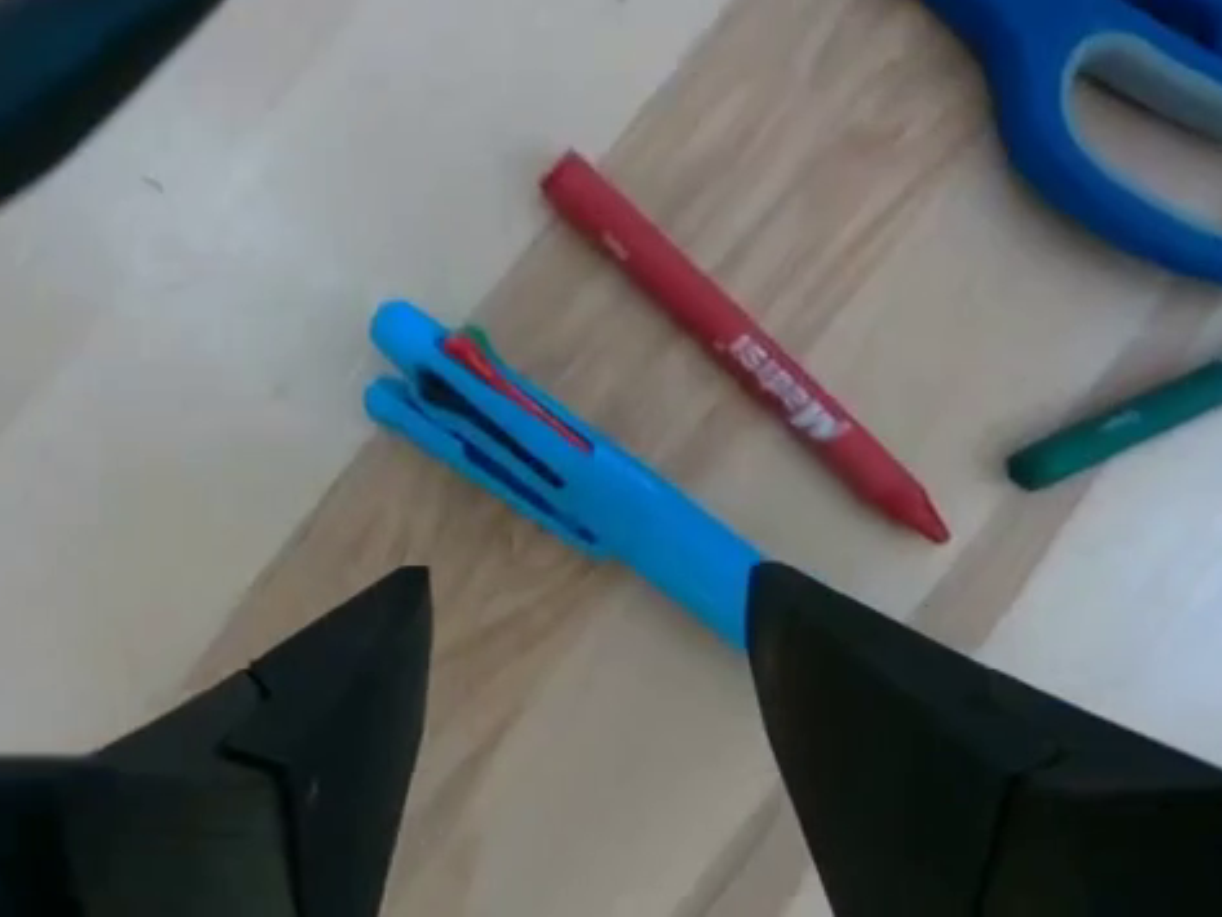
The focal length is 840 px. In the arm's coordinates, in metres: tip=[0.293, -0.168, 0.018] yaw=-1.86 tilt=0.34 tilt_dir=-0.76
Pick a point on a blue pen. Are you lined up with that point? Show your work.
Blue pen: at (551, 450)
Where the gripper would land: (555, 572)
Gap right in the image ≈ -0.003 m
Gap up in the image ≈ 0.020 m
Image right, in the arm's axes = (cos(yaw), sin(yaw)) = (cos(-1.86), sin(-1.86)) = (-0.285, -0.958)
Image up, in the arm's axes = (-sin(yaw), cos(yaw)) = (0.958, -0.285)
Move = gap right × image right + gap up × image up = -0.003 × (-0.285, -0.958) + 0.020 × (0.958, -0.285) = (0.020, -0.003) m
New position = tip + move = (0.293, -0.168) + (0.020, -0.003) = (0.313, -0.171) m
Length of the move = √(0.020² + (-0.003)²) = 0.02022 m
Lined up (within 0.02 m)? 0.02022 ≥ 0.02, so no
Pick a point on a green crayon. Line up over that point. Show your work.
Green crayon: at (1184, 396)
Where the gripper would land: (555, 572)
Gap right in the image ≈ 0.105 m
Gap up in the image ≈ 0.028 m
Image right, in the arm's axes = (cos(yaw), sin(yaw)) = (cos(-1.86), sin(-1.86)) = (-0.285, -0.958)
Image up, in the arm's axes = (-sin(yaw), cos(yaw)) = (0.958, -0.285)
Move = gap right × image right + gap up × image up = 0.105 × (-0.285, -0.958) + 0.028 × (0.958, -0.285) = (-0.003, -0.109) m
New position = tip + move = (0.293, -0.168) + (-0.003, -0.109) = (0.290, -0.277) m
Length of the move = √((-0.003)² + (-0.109)²) = 0.109 m
Lined up before moving (within 0.02 m)? 0.109 ≥ 0.02, so no
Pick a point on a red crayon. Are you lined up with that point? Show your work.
Red crayon: at (740, 347)
Where the gripper would land: (555, 572)
Gap right in the image ≈ 0.028 m
Gap up in the image ≈ 0.035 m
Image right, in the arm's axes = (cos(yaw), sin(yaw)) = (cos(-1.86), sin(-1.86)) = (-0.285, -0.958)
Image up, in the arm's axes = (-sin(yaw), cos(yaw)) = (0.958, -0.285)
Move = gap right × image right + gap up × image up = 0.028 × (-0.285, -0.958) + 0.035 × (0.958, -0.285) = (0.026, -0.037) m
New position = tip + move = (0.293, -0.168) + (0.026, -0.037) = (0.319, -0.205) m
Length of the move = √(0.026² + (-0.037)²) = 0.045 m
Lined up (within 0.02 m)? 0.045 ≥ 0.02, so no
